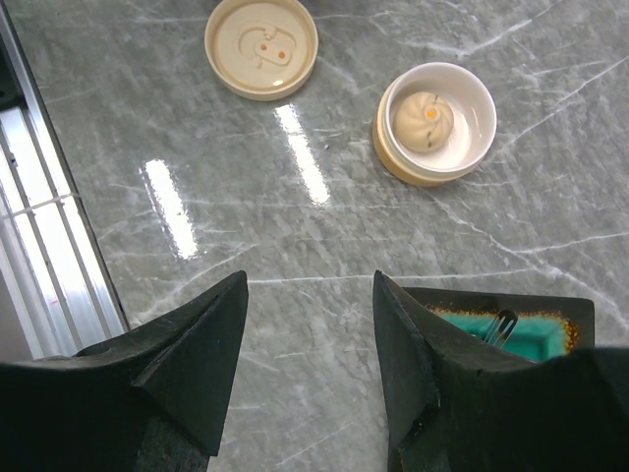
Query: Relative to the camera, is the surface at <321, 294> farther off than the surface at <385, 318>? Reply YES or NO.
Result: YES
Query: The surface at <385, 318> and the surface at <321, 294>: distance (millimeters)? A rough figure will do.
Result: 289
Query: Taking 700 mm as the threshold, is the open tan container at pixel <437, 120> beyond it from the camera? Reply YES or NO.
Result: NO
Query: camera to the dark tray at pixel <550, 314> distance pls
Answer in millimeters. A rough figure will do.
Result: 397
